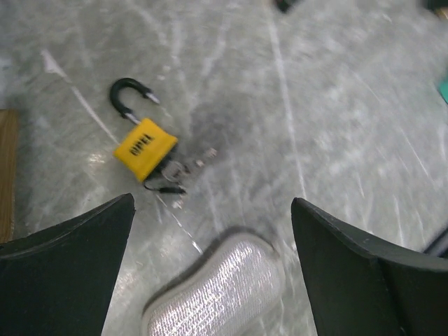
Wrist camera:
- gripper advance to level with the yellow padlock: 0.08 m.
- the yellow padlock left-right offset: Left: 0.06 m.
